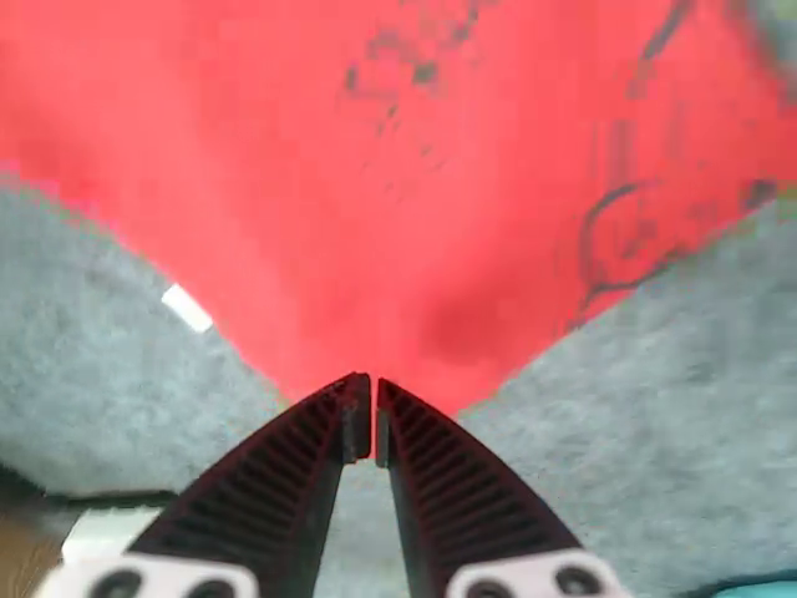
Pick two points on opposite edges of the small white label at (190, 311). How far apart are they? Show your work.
Actual span ≈ 1.8 cm
Opposite edges: (167, 290), (209, 328)
Apparent span = sqrt((209 - 167)^2 + (328 - 290)^2) = 57 px
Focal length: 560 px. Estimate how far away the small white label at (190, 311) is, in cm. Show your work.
Distance = focal length * actual span / apparent span = 560 * 1.8 / 57 = 17.7 cm
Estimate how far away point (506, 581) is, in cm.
7.2
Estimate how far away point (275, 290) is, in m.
0.18
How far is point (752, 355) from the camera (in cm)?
17.3
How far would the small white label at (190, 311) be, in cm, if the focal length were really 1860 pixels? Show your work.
Distance = focal length * actual span / apparent span = 1860 * 1.8 / 57 = 58.7 cm
